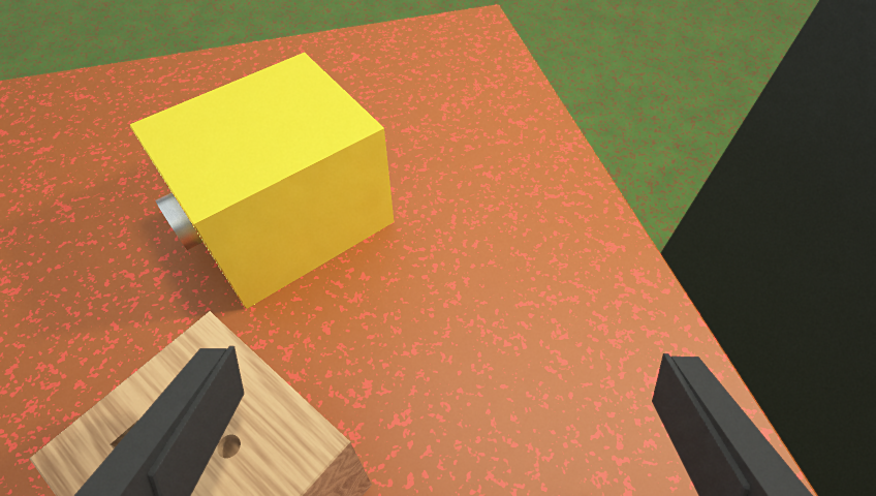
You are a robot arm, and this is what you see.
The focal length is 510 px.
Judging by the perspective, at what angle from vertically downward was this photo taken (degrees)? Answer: 35°
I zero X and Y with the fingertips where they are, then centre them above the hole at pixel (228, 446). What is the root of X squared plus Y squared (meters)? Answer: 0.06 m
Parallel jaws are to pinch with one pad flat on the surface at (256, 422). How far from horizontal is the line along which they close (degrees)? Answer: 90°
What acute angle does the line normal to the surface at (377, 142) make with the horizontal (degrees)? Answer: 0°
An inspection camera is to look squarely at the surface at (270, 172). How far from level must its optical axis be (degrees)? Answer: 90°
